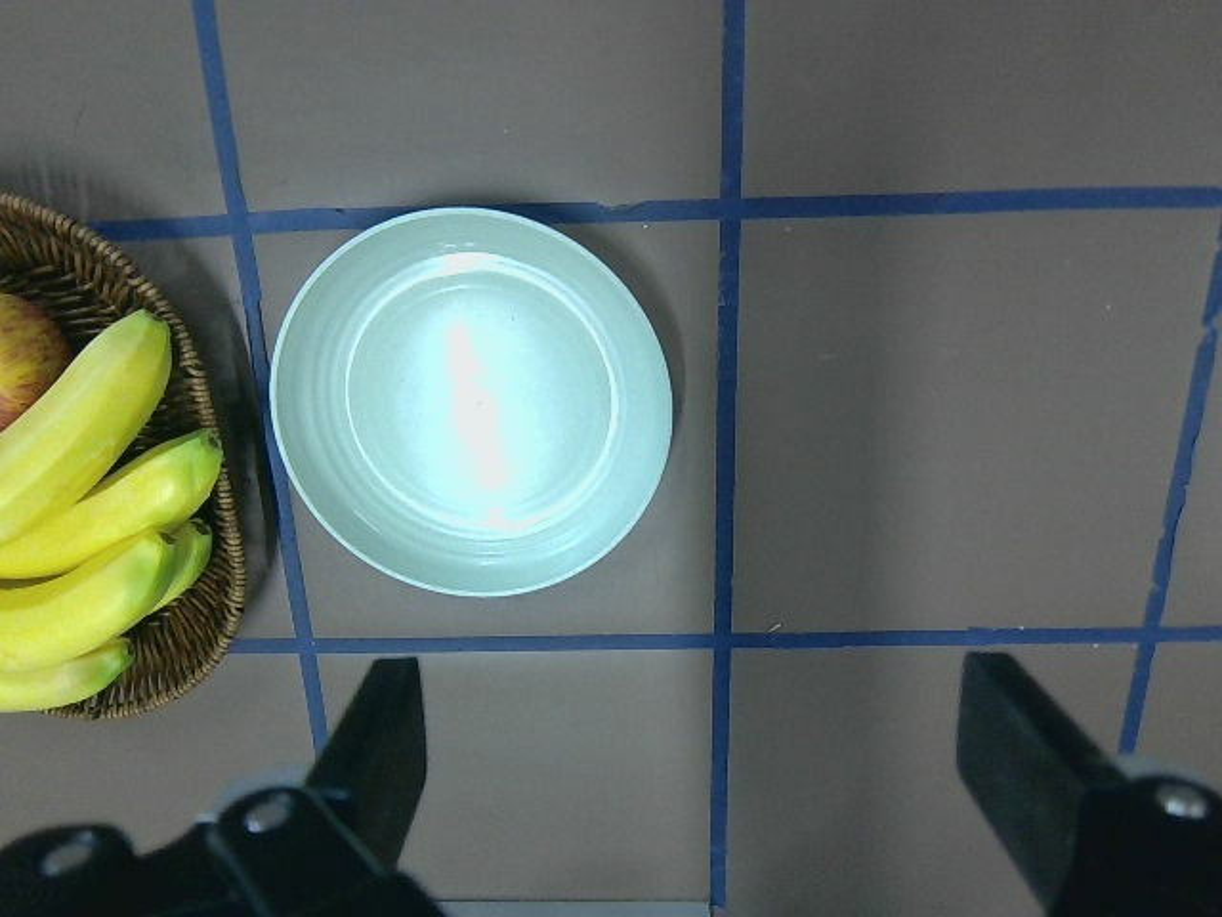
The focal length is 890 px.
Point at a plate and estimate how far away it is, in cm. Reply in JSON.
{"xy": [472, 405], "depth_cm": 45.4}
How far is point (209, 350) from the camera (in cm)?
45.5
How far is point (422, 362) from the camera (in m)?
0.446
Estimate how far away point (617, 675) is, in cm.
51.4
